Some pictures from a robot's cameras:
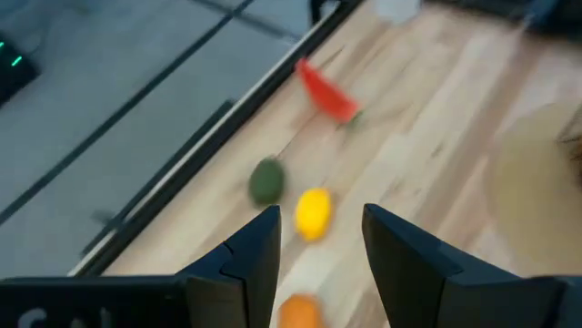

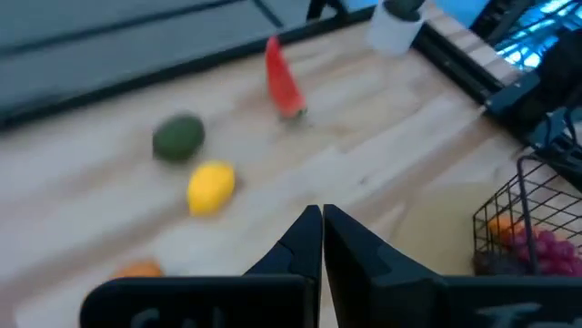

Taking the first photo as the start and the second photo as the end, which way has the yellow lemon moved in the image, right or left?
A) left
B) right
A
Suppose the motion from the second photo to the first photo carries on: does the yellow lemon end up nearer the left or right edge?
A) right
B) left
A
